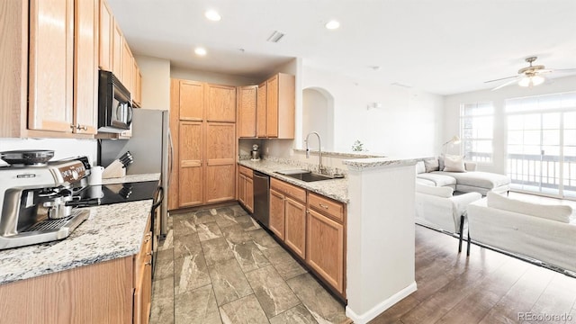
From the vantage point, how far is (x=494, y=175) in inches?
206

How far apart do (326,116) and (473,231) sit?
350 cm

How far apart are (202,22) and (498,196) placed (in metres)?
3.82

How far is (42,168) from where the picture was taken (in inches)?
38.4

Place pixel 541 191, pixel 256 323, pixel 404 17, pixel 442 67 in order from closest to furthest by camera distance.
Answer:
pixel 256 323, pixel 404 17, pixel 442 67, pixel 541 191

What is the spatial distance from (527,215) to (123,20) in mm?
4729

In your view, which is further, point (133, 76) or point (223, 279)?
point (133, 76)

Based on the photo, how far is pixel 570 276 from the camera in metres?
2.00

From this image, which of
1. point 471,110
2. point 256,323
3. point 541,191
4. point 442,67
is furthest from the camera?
point 471,110

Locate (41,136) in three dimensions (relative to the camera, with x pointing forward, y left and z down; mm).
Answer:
(1002, 1093, -114)

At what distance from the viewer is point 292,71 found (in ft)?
13.0

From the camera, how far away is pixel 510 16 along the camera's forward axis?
2650mm

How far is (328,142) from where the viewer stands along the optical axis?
5.16 metres

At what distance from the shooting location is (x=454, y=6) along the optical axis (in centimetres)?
243

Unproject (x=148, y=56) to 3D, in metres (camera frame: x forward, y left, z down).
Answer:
(3.70, 2.28, -1.74)

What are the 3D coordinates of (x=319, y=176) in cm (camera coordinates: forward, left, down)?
(294, -42, 19)

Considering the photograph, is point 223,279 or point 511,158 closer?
point 223,279

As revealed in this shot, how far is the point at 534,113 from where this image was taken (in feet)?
19.1

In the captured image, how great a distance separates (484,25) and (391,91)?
10.5ft

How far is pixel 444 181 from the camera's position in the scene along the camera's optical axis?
4973 millimetres

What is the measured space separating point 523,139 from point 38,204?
8.99 meters

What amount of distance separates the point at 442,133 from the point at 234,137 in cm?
689
